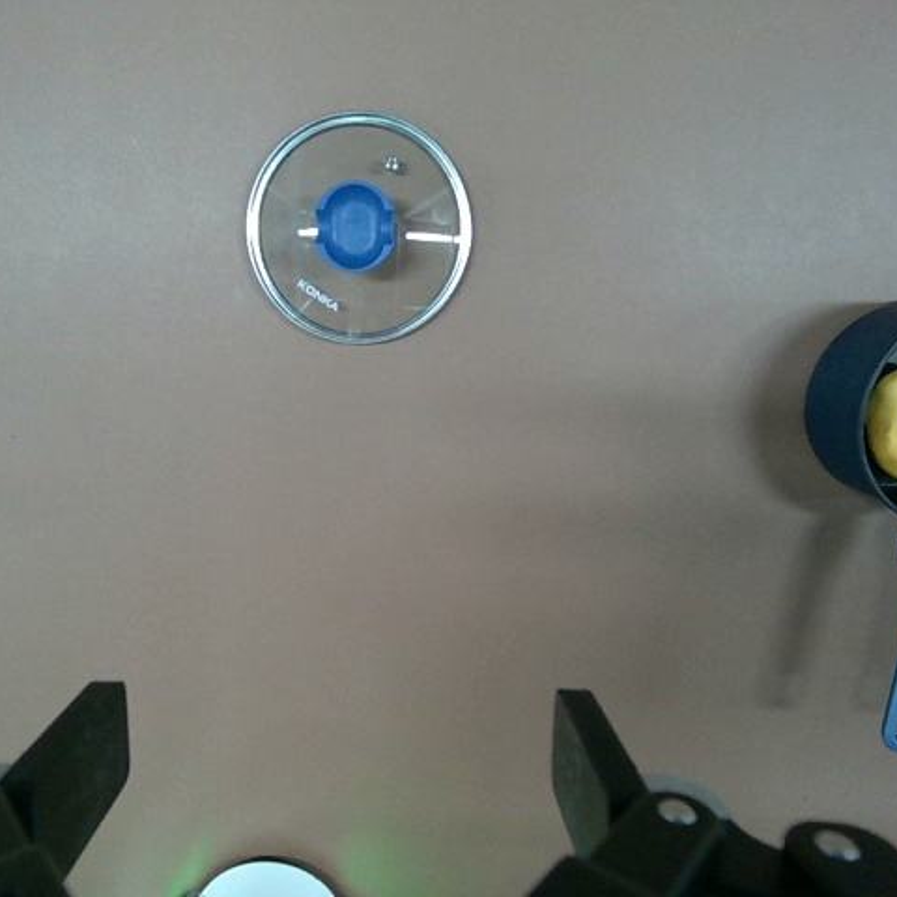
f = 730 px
Operator: How far away is the blue knob at <354, 213> from the hand's fingertips?
Robot: approx. 413 mm
